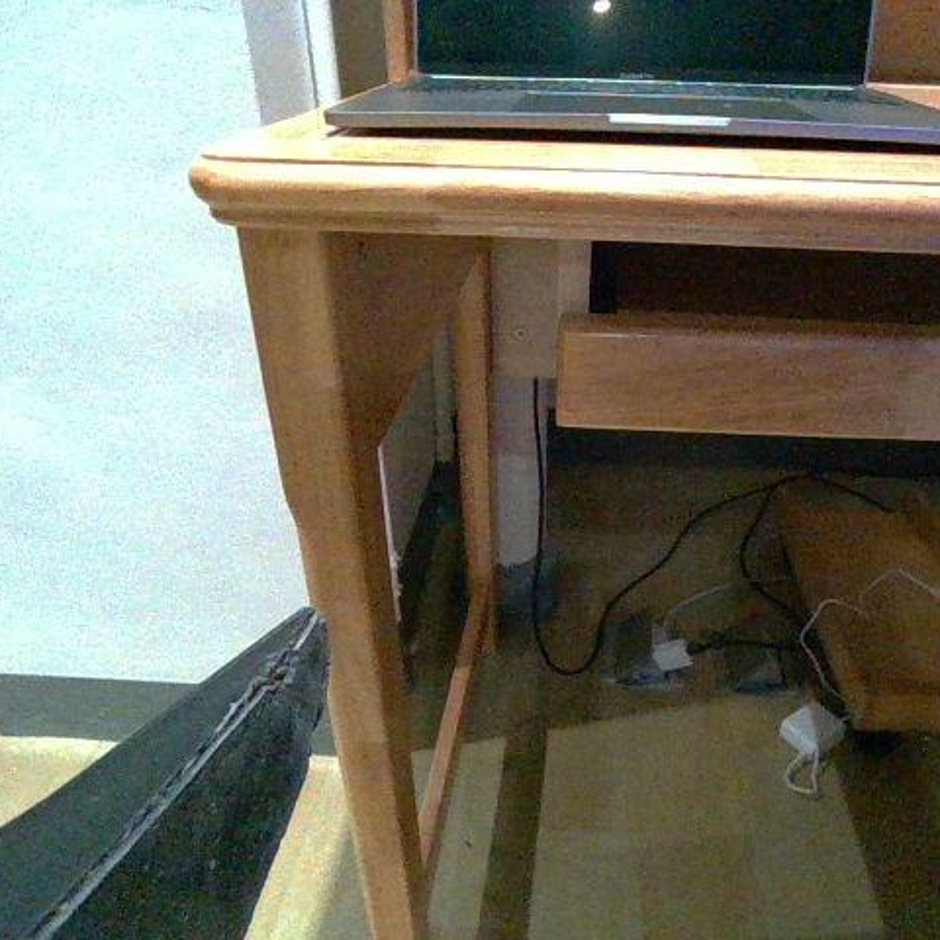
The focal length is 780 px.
How far is the desk leg at (347, 308) displaced sideways from the gripper fingers? 4.2 inches to the left
how much further does the gripper need to advance to be level with the desk leg at (347, 308) about 10.5 inches
